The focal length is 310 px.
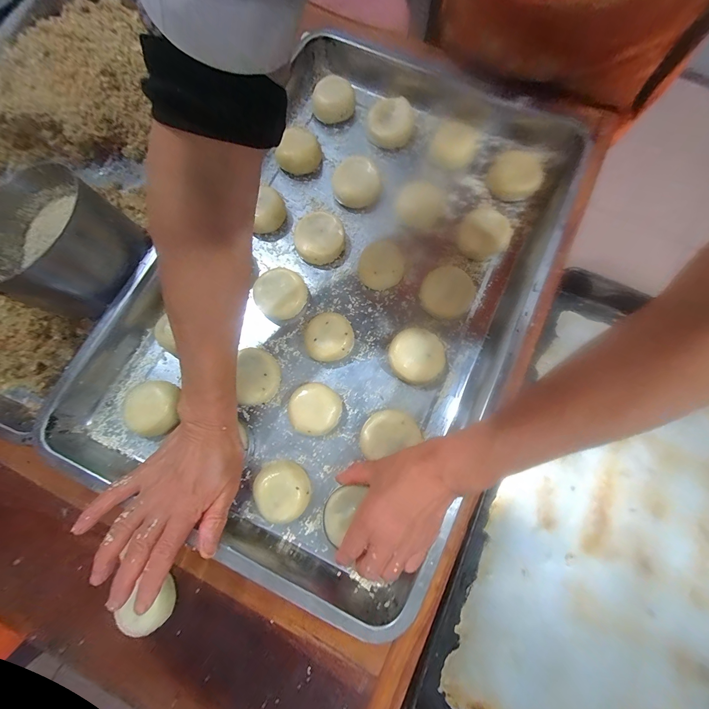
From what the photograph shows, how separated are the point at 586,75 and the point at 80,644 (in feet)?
3.016

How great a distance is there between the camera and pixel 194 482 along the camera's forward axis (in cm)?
26.8

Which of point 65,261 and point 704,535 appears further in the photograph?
point 704,535

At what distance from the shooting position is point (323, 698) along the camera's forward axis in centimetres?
30.3

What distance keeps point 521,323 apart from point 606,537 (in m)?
0.319

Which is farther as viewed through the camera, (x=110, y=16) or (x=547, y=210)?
(x=110, y=16)

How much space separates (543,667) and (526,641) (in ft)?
0.109

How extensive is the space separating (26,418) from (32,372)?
0.055 metres

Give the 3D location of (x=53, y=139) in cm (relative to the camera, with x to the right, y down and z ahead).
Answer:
(-41.3, -29.5, 42.2)

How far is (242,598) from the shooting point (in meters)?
0.321

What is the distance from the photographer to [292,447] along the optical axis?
32.9 cm

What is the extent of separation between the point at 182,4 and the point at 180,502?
0.318 meters

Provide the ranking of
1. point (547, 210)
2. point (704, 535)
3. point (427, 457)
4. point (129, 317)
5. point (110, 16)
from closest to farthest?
1. point (427, 457)
2. point (129, 317)
3. point (547, 210)
4. point (704, 535)
5. point (110, 16)

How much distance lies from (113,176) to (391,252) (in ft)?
1.358

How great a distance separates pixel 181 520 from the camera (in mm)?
257

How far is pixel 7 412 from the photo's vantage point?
1.093 ft

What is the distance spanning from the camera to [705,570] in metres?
0.395

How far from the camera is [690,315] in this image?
17.4 cm

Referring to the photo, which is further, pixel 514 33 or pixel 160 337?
pixel 514 33

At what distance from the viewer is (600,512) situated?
40.5 centimetres

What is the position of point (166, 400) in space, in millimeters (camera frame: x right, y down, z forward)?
(-196, 47, 320)

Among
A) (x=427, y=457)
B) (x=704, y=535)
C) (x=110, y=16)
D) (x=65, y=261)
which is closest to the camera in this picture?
(x=427, y=457)

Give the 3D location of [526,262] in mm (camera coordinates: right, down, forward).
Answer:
(198, -106, 355)
